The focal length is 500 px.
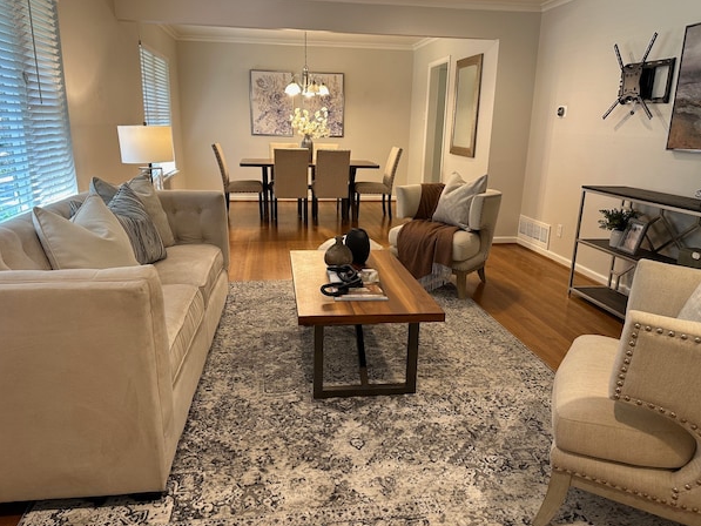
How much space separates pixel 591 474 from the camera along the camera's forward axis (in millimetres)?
1482

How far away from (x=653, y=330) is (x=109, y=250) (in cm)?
188

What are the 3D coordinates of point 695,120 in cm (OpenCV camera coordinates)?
(223, -92, 323)

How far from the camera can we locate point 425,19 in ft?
16.0

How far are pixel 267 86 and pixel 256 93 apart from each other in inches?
7.8

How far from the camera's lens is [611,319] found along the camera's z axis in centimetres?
342

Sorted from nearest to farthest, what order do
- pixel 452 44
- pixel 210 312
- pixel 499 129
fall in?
pixel 210 312, pixel 499 129, pixel 452 44

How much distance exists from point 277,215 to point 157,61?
2432 millimetres

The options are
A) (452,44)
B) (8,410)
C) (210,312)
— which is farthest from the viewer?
(452,44)

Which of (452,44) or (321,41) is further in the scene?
(321,41)

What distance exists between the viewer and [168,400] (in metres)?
1.70

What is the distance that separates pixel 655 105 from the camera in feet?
11.8

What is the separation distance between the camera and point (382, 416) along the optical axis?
2208 millimetres

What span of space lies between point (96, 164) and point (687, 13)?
4.31m

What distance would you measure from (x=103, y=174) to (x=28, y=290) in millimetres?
2909

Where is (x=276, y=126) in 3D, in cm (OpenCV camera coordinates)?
(-118, -219, 806)

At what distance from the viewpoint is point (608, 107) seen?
4080mm

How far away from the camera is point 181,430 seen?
6.32ft

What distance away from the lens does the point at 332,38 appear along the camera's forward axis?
770 centimetres

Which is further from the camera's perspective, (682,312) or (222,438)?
(222,438)

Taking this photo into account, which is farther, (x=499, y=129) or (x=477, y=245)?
(x=499, y=129)

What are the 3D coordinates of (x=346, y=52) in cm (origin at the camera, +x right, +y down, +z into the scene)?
(-6, -335, 799)

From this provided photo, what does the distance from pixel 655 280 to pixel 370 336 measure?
1.61 metres
